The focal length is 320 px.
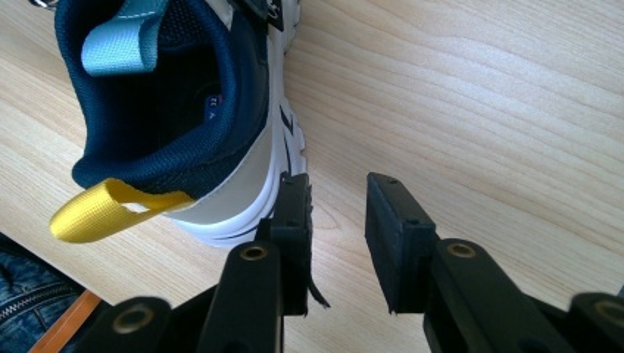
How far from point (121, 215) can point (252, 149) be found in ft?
0.188

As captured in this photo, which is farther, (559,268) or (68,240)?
(559,268)

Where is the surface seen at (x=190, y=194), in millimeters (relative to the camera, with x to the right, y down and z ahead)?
(-43, 7, 115)

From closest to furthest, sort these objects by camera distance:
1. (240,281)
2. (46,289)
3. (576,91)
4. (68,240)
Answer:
(240,281) → (68,240) → (576,91) → (46,289)

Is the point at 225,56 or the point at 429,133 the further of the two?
the point at 429,133

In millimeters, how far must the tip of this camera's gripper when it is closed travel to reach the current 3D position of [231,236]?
73

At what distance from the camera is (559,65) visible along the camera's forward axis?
0.556 feet

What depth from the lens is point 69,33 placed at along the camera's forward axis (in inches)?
4.37

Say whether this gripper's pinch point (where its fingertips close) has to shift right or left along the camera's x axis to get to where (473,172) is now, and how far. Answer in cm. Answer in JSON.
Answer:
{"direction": "right", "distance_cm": 8.0}

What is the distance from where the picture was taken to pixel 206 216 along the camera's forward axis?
13.8 centimetres

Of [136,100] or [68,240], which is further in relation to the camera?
[136,100]

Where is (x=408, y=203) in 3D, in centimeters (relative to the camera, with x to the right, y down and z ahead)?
(2.5, 0.7, 8.3)

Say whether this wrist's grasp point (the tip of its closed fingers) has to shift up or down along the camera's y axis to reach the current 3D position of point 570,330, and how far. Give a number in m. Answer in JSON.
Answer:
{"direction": "down", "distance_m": 0.021}

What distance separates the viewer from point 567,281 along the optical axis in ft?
0.551

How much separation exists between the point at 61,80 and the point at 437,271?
0.266 metres

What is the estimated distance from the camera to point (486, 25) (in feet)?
0.576

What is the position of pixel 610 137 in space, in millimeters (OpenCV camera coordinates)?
(155, -20, 165)

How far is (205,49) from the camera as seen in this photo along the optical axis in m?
0.125

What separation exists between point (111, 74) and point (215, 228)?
0.077m

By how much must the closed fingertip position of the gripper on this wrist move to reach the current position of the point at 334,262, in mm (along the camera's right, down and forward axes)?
(5, 44, 75)

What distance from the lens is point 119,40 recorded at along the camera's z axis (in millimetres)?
104

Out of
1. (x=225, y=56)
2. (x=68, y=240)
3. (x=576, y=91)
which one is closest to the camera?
(x=68, y=240)

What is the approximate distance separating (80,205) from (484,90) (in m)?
0.189

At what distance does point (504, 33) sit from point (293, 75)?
11.9cm

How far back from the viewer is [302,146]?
0.613 ft

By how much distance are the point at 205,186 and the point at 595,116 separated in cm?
19.7

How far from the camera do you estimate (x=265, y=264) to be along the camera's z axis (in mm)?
66
